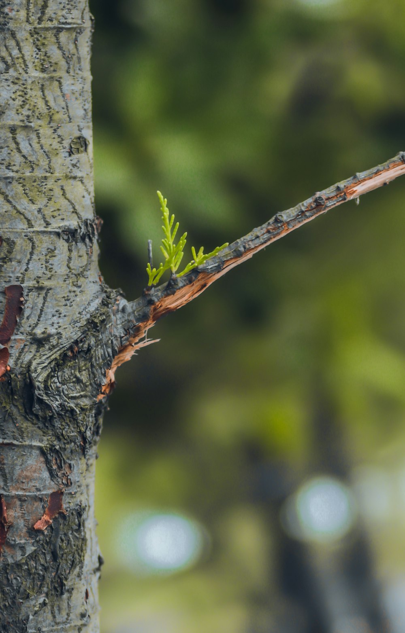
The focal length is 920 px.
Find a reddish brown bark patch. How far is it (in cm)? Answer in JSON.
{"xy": [50, 510], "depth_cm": 41.8}
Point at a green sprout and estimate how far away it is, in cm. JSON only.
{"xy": [174, 249], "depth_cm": 43.5}
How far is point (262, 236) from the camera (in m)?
0.423
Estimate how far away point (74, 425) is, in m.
0.422
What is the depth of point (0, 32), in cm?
41.0
